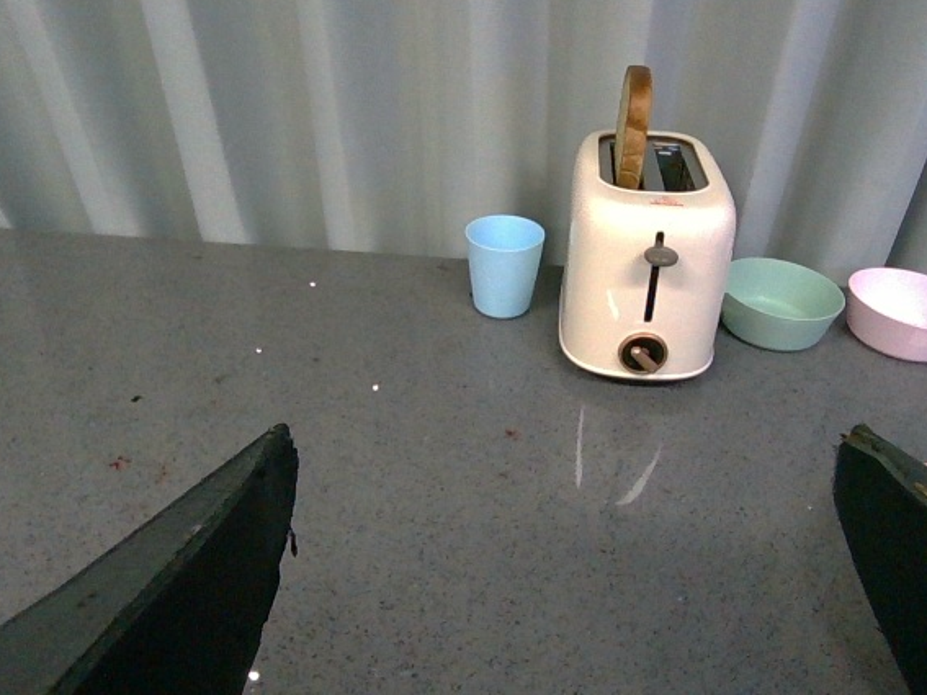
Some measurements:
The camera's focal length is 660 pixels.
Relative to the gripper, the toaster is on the right.
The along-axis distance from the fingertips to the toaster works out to 0.359 metres.
